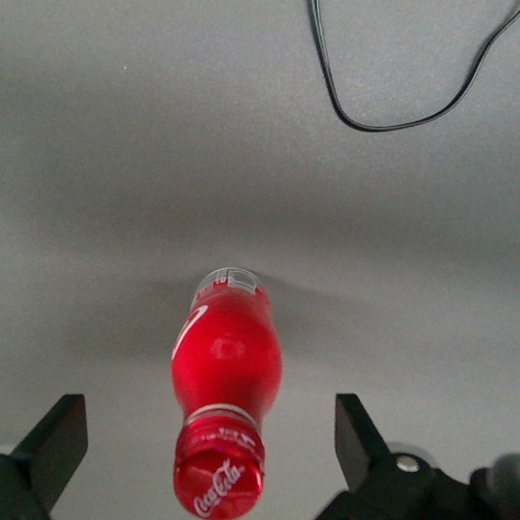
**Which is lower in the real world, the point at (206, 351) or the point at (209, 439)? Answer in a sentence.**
Of the point at (206, 351) and the point at (209, 439), the point at (206, 351) is lower.

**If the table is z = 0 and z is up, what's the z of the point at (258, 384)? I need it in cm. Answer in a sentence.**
Measured up from the table, the point at (258, 384) is at 12.6 cm.

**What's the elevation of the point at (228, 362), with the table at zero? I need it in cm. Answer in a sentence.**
The point at (228, 362) is 12.4 cm above the table.

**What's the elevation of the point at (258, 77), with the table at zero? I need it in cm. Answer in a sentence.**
Relative to the table, the height of the point at (258, 77) is 0.0 cm.

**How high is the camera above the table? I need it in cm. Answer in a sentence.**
The lens's height over the table is 28.8 cm.

